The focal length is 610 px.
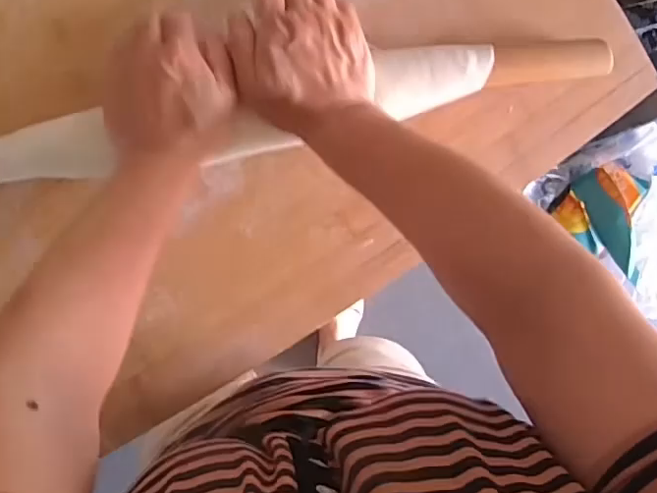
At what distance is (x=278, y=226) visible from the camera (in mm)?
469

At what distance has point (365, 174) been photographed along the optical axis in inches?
14.42

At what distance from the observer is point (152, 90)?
375mm

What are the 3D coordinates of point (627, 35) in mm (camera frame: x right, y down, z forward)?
(286, -192, 491)

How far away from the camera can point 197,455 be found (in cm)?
28.0

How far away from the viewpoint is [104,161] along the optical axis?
0.402 metres

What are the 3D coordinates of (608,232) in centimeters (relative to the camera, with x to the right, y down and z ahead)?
(27.9, -1.5, 55.3)

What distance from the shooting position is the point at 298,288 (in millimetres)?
474

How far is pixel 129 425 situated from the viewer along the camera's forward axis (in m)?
0.468

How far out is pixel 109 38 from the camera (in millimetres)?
432

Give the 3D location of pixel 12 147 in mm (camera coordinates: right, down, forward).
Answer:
(-230, -76, 401)

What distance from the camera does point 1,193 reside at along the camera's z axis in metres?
0.436
